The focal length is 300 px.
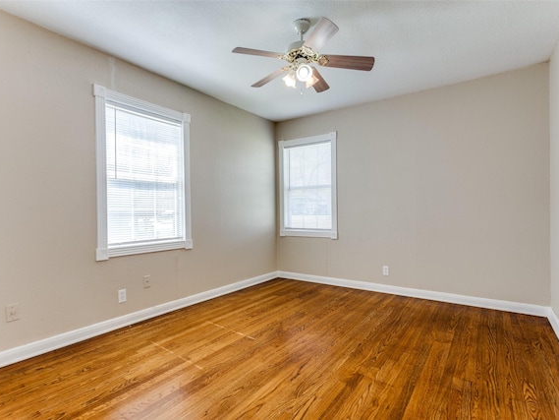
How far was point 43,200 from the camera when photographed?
2.49m

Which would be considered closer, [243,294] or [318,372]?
[318,372]

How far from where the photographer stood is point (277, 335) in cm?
275

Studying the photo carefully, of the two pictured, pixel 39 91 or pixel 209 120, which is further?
pixel 209 120

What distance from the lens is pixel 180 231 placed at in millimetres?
3638

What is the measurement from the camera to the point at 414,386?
76.0 inches

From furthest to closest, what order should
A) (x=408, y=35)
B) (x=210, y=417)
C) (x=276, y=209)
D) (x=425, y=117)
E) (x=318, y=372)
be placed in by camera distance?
(x=276, y=209)
(x=425, y=117)
(x=408, y=35)
(x=318, y=372)
(x=210, y=417)

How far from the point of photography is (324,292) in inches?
163

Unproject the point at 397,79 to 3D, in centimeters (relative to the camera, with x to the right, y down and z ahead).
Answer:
(136, -151, 343)

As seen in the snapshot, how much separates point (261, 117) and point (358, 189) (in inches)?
76.9

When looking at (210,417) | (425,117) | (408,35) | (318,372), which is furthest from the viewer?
(425,117)

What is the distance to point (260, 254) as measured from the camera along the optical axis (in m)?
4.82

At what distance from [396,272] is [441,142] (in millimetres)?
1770

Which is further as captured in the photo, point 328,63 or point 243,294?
point 243,294

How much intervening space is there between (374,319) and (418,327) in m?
0.42

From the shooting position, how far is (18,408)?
5.83ft

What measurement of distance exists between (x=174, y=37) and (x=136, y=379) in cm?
272

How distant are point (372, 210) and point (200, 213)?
7.70ft

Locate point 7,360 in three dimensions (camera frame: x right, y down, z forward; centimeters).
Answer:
(-203, 112, 226)

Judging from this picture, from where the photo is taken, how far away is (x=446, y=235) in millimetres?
3625

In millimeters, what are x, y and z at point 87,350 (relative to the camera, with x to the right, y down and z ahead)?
(-1584, 1164, 2495)

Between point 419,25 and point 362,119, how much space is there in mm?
1849

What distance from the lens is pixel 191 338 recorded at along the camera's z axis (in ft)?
8.88
